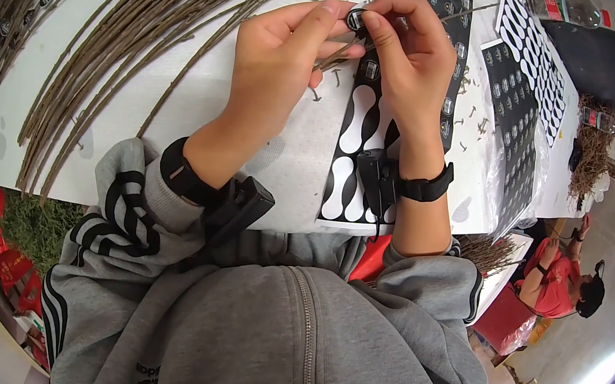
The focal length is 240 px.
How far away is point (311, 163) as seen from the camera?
0.256 m

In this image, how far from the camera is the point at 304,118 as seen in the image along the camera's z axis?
229 mm

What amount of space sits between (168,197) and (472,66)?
15.08 inches

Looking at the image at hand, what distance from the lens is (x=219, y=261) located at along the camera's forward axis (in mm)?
302

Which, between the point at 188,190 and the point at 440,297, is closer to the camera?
the point at 188,190

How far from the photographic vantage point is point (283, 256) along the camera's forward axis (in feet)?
1.072

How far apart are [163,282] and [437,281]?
0.949 ft

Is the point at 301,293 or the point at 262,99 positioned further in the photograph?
the point at 301,293

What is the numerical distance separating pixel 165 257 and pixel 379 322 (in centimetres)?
19.3

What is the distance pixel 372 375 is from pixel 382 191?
0.595 ft

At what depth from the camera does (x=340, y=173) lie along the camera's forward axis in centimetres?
26.6

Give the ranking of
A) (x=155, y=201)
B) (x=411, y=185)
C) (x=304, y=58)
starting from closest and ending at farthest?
(x=304, y=58) < (x=155, y=201) < (x=411, y=185)

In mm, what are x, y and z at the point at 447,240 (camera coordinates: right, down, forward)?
(176, 63, 264)

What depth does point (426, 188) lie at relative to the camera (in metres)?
0.215

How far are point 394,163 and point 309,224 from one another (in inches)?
4.76

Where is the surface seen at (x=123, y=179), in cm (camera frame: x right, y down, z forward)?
(-14.9, -0.9, 15.5)

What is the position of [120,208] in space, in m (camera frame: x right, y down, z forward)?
(-0.135, 0.013, 0.137)

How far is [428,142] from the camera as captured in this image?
0.190 metres

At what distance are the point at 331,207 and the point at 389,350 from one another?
0.167 meters

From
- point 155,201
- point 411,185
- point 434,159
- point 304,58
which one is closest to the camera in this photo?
point 304,58

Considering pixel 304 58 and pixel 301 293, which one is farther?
pixel 301 293

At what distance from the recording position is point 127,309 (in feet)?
0.448

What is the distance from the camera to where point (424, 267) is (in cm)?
24.5
